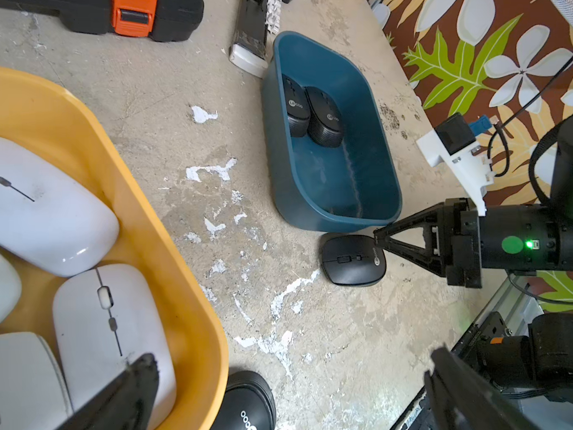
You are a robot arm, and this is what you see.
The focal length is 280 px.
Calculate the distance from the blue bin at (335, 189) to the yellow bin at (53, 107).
Estimated: 30.0 cm.
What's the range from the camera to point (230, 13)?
The depth is 40.5 cm.
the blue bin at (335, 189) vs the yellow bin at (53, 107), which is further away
The more distant is the blue bin.
